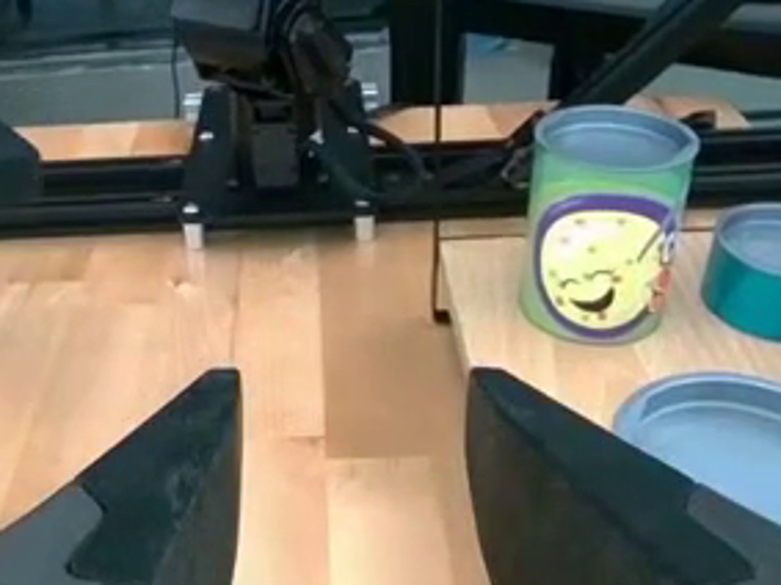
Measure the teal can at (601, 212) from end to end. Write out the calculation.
Physical size ≈ 10.1 cm
Edge pixels: (576, 341), (623, 108)
Apparent size = √((623 − 576)² + (341 − 108)²) = 238 px
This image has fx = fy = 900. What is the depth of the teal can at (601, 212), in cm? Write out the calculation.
Distance = focal length × physical size ÷ apparent size = 900 × 10.1 ÷ 238 = 38.2 cm
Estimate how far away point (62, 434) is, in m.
0.423
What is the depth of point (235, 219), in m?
0.553
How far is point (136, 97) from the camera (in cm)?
301.1
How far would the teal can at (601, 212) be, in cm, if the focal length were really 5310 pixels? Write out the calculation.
Distance = focal length × physical size ÷ apparent size = 5310 × 10.1 ÷ 238 = 225.3 cm
